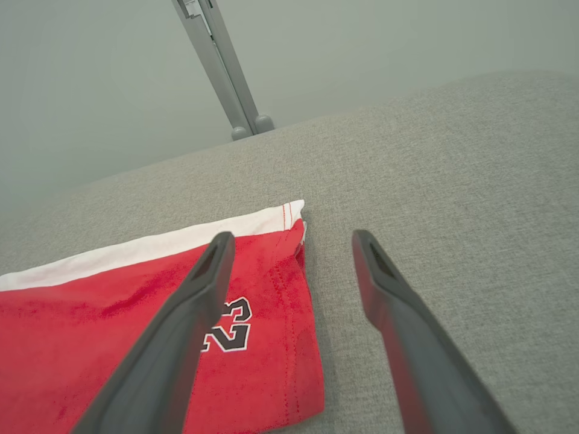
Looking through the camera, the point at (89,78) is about 0.576 m away.
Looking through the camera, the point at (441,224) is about 0.196 m away.
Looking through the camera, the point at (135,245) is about 0.235 m away.
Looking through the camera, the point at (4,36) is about 0.511 m away.
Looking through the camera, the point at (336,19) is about 0.544 m away.
